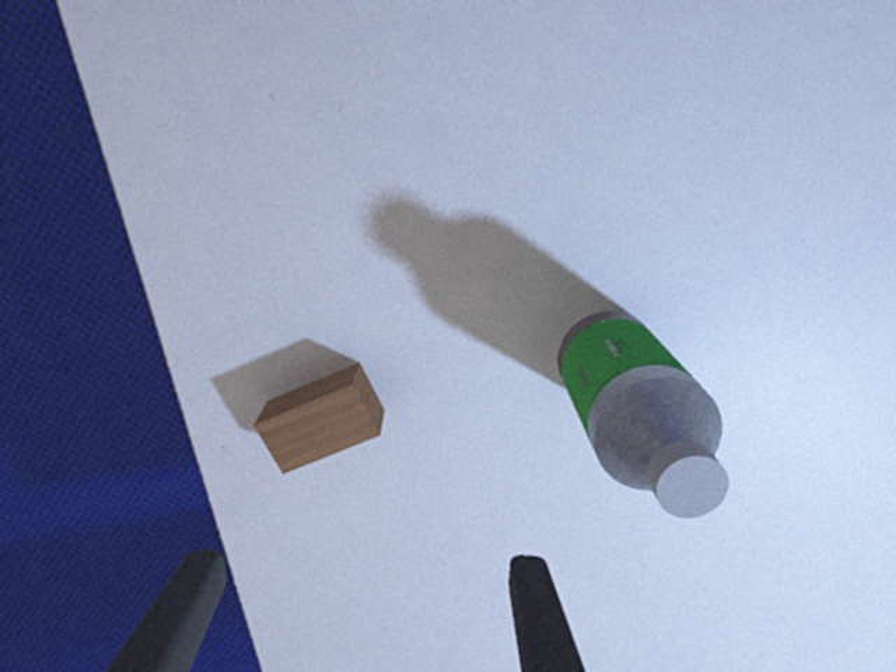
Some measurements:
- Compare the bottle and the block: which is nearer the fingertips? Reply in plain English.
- Of the block and the bottle, the fingertips are closer to the bottle.
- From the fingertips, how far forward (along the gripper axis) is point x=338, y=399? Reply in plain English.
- The axial distance from the jaws to point x=338, y=399 is 24.4 centimetres.
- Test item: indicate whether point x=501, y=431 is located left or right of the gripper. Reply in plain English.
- Relative to the end effector, point x=501, y=431 falls on the right.
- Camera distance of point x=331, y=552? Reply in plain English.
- Point x=331, y=552 sits 44.8 centimetres from the camera.
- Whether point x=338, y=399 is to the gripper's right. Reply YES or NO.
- NO.
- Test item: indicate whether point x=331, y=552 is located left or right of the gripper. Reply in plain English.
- Compared with the jaws, point x=331, y=552 is off to the left.
